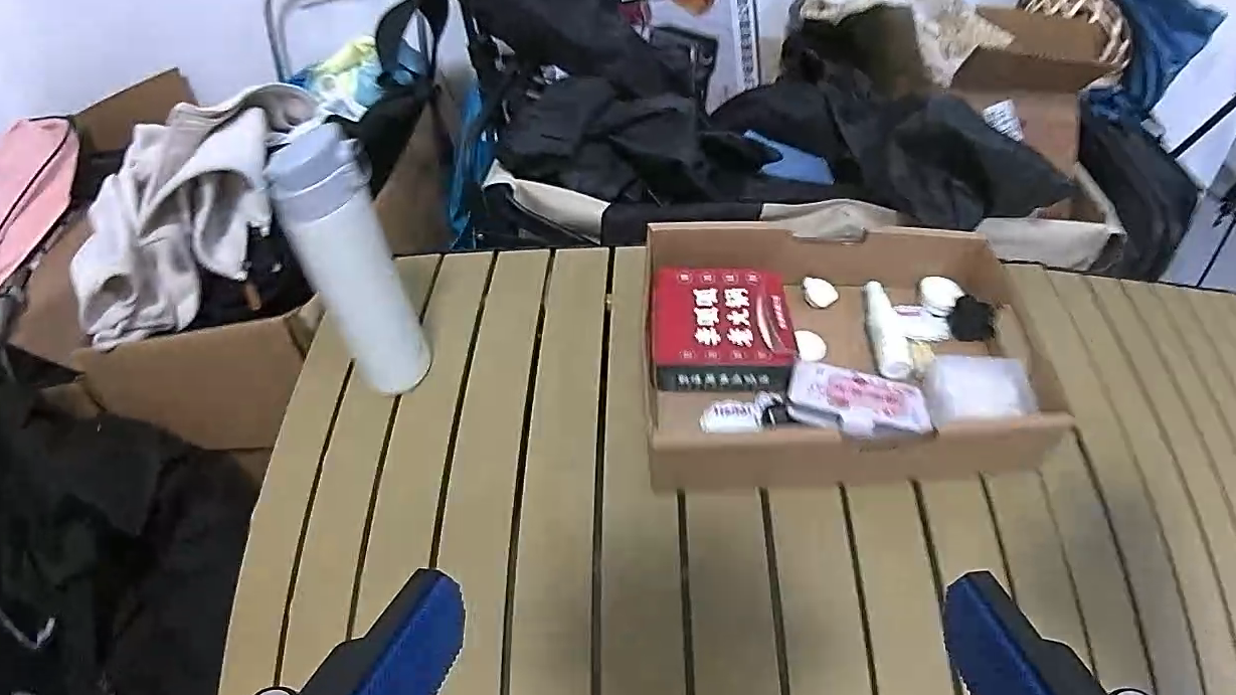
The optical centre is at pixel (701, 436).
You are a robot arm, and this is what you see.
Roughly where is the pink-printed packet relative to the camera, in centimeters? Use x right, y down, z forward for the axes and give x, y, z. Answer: (11.9, -0.4, 44.5)
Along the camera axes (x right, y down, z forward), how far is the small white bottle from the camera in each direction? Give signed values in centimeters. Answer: (15.1, -5.1, 48.9)
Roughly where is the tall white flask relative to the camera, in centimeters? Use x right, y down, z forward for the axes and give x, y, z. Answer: (-23.7, -9.0, 36.5)
